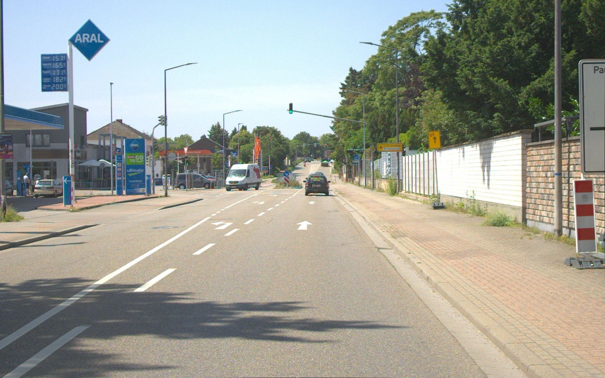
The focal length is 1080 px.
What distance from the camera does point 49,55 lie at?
177ft

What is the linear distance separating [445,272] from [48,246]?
38.0 feet

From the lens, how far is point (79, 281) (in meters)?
15.1

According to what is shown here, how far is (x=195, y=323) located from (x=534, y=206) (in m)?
16.4

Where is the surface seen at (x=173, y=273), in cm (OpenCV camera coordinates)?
(-187, 129, 1589)

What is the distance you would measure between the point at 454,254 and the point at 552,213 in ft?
19.4

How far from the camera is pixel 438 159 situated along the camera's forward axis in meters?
48.4

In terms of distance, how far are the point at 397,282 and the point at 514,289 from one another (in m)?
2.20

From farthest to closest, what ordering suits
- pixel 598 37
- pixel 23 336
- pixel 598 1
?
pixel 598 1 > pixel 598 37 > pixel 23 336

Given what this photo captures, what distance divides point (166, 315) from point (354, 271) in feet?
19.5

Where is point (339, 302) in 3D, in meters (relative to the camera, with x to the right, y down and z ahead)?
(0.46, 1.36, 12.63)

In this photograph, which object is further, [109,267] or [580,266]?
[109,267]

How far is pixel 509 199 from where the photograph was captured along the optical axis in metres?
28.9

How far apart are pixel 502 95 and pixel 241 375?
2122 centimetres

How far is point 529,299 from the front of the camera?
40.1 ft

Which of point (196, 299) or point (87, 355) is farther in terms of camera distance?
point (196, 299)

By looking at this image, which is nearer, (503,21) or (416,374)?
(416,374)

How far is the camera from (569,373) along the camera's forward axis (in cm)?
784

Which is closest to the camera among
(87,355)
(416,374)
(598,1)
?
(416,374)

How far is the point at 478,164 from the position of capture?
1368 inches

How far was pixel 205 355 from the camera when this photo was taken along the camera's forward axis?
8.86 metres

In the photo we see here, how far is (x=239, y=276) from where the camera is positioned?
15.5 m

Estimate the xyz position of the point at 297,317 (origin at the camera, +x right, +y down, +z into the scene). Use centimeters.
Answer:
(-3, 136, 1116)
